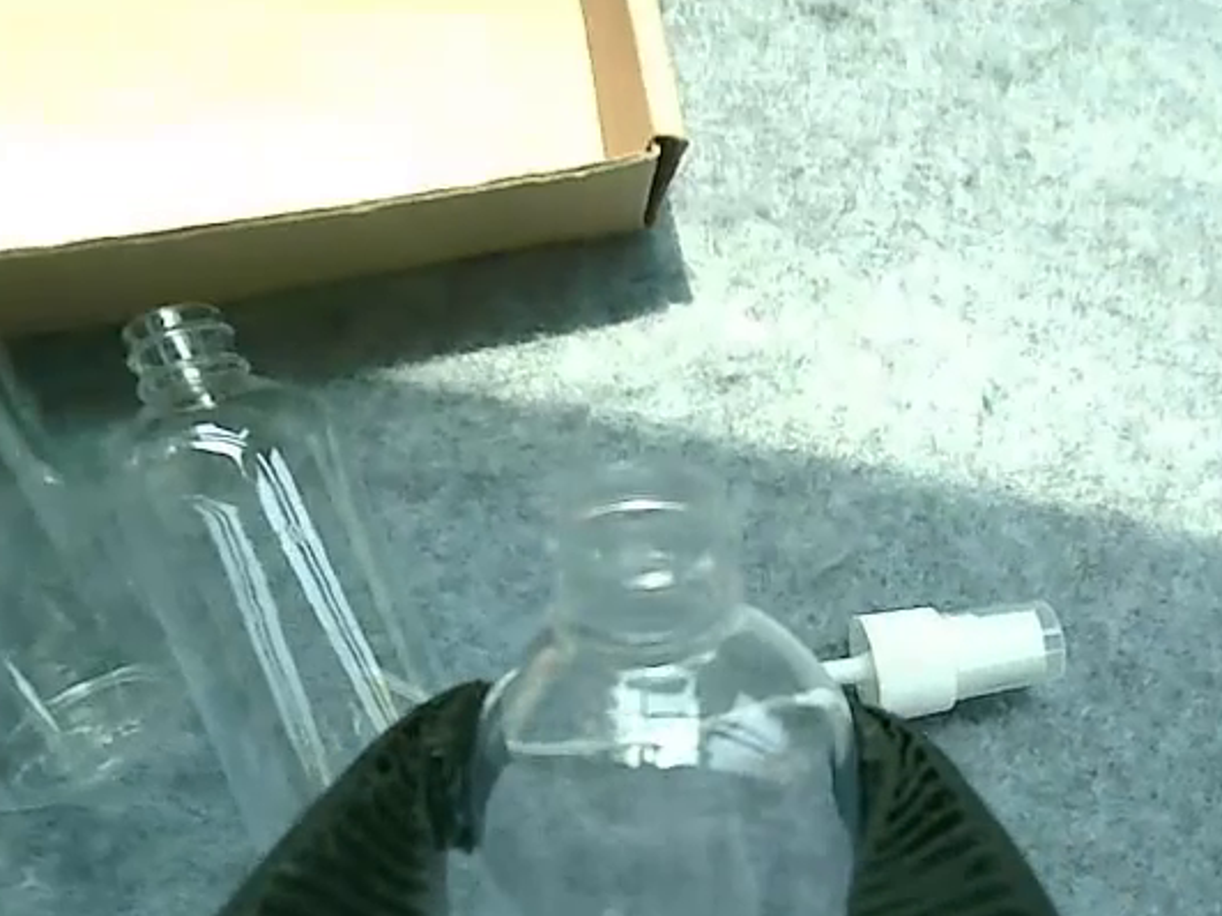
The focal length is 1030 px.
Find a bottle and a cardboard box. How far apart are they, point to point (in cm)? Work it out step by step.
Bottle: pixel (251, 553), depth: about 21.3 cm
Cardboard box: pixel (155, 139), depth: about 21.7 cm
Offset across the image: about 8.9 cm
Depth offset = 21.7 - 21.3 = 0.4 cm
Total distance = sqrt(offset across the image^2 + depth offset^2) = sqrt(8.9^2 + 0.4^2) = 8.9 cm
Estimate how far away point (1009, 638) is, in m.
0.213
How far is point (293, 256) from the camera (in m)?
0.200
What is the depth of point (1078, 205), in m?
0.246
